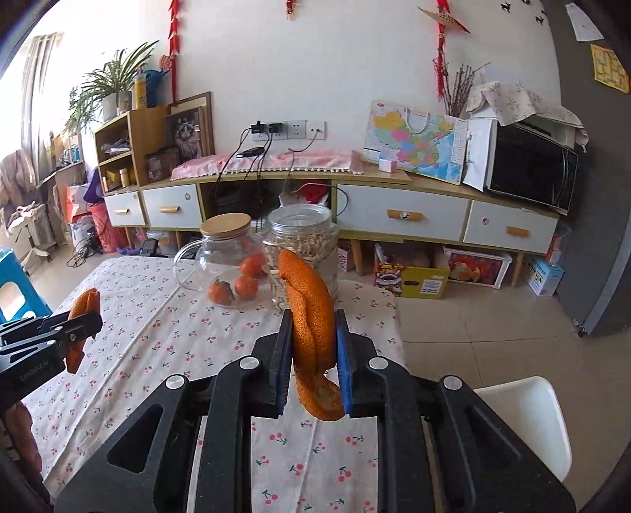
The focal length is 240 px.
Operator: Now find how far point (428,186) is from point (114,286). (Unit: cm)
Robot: 96.1 cm
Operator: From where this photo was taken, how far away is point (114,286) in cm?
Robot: 41.2 cm
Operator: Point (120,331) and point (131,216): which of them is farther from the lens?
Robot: Point (131,216)
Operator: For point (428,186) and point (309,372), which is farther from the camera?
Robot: Point (428,186)
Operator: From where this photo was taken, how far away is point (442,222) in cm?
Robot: 77.5 cm
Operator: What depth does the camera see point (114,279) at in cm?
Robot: 43.7 cm
